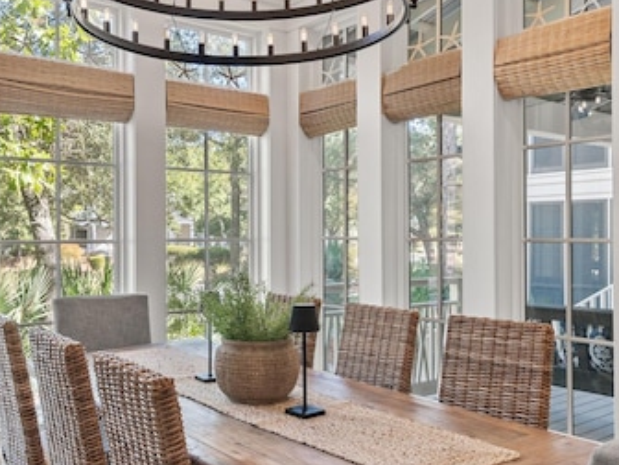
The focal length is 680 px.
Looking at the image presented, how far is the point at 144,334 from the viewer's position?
368 centimetres

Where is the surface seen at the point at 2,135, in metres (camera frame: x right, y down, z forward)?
(-1.72, -0.54, 3.66)

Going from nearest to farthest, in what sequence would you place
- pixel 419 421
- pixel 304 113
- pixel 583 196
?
pixel 419 421 < pixel 583 196 < pixel 304 113

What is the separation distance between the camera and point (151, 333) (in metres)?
4.13

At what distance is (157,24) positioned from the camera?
13.8 ft

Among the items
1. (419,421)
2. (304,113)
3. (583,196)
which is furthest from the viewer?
(304,113)

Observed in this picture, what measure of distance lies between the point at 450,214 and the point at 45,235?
2.35m

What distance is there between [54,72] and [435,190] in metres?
2.30

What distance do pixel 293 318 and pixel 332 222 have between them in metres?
2.67

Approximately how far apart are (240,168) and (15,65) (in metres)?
1.72

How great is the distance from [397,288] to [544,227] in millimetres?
1032

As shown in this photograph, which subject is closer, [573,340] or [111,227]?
[573,340]

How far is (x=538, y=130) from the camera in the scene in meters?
3.52

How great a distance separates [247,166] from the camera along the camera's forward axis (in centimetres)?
487

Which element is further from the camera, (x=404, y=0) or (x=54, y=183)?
(x=54, y=183)

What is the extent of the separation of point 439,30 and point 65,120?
224cm

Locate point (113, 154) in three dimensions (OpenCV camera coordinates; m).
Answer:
(-1.22, -0.49, 4.13)

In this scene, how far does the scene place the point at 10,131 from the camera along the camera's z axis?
145 inches

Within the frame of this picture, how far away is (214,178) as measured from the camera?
4653 mm

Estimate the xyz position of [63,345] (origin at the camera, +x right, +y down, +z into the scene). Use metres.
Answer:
(-0.66, 0.30, 1.77)

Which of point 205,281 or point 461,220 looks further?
point 205,281

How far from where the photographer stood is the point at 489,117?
3541 mm

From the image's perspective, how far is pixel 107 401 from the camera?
1.58 metres
